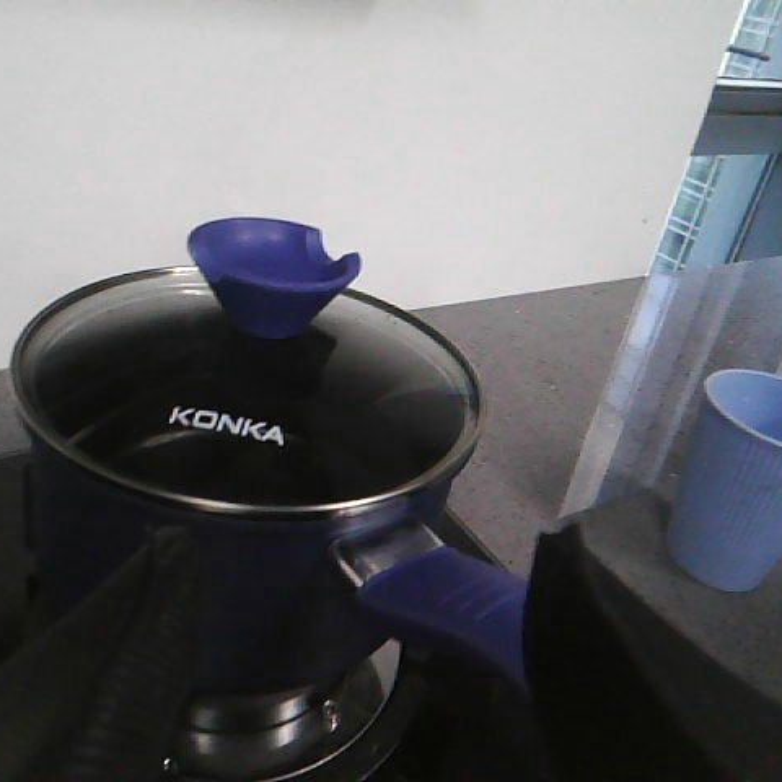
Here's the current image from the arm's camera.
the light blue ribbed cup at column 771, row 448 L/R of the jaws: right
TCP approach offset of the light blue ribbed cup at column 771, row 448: 0.258 m
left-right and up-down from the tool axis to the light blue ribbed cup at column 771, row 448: 0.202 m right, then 0.110 m down
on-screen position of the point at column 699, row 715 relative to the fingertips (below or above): below
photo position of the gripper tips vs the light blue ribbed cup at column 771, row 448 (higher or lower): lower
